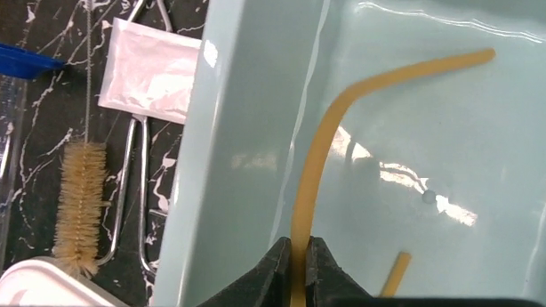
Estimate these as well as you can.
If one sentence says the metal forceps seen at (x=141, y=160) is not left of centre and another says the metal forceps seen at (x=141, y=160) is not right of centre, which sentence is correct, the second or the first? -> The second
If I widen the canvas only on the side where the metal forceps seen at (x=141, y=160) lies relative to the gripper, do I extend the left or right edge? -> Left
